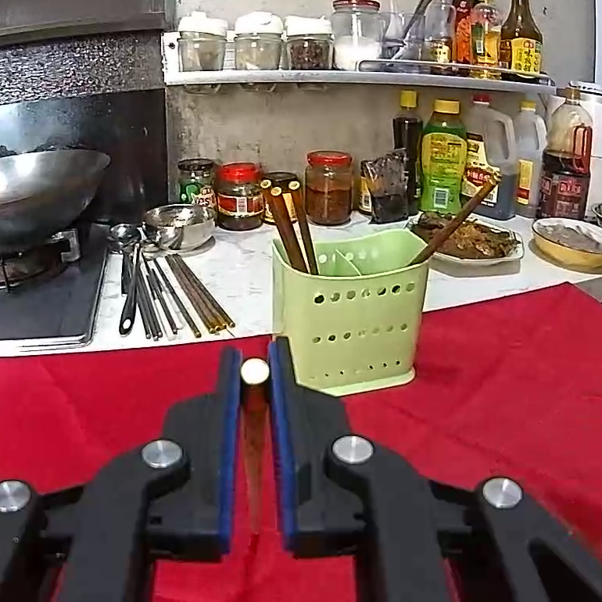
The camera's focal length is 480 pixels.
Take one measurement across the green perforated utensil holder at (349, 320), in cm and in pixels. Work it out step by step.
Physical size ≈ 15.1 cm
Opposite edges: (345, 240), (359, 390)
Size in the image = √((359 - 345)² + (390 - 240)²) = 151 px
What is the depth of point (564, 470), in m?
0.31
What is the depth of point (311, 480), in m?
0.08
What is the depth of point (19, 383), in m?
0.44
